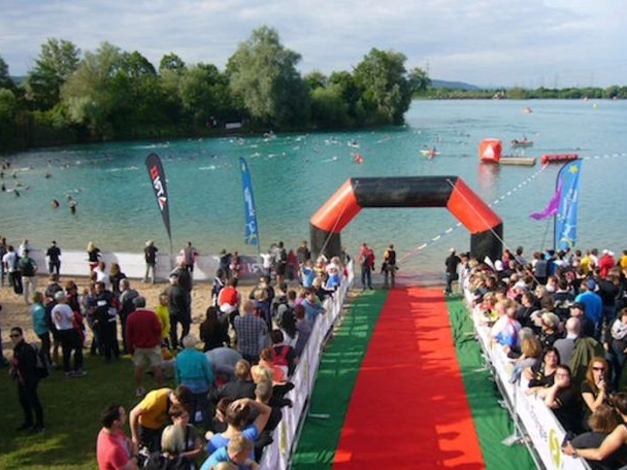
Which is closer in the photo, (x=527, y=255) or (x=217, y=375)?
(x=217, y=375)

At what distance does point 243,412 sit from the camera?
5059 millimetres

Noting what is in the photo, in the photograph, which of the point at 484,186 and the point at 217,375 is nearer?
the point at 217,375

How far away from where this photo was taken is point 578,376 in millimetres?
6781

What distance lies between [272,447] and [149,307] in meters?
8.84

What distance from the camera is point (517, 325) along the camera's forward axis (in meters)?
8.10

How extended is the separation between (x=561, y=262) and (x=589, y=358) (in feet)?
21.5

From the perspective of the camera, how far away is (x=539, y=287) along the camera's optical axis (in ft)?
31.5

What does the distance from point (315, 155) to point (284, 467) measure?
5018 centimetres

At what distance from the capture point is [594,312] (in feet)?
31.4

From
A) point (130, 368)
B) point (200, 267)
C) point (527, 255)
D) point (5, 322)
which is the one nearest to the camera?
point (130, 368)

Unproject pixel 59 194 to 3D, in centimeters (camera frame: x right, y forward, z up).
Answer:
(-1636, 3787, 262)

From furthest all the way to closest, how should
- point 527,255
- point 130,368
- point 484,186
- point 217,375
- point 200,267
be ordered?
point 484,186 → point 527,255 → point 200,267 → point 130,368 → point 217,375

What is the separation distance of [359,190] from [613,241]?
14.5 metres

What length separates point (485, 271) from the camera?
1184cm

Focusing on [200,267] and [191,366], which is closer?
[191,366]

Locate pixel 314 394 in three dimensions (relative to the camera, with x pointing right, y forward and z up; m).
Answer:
(0.01, 8.71, -2.34)

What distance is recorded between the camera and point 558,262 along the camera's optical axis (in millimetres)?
12982

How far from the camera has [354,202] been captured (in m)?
14.9

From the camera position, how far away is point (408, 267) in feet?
64.9

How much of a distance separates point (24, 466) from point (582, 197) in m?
33.4

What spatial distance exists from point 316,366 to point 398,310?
4.21 meters

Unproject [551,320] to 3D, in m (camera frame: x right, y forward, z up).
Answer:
(3.05, 7.65, -1.09)
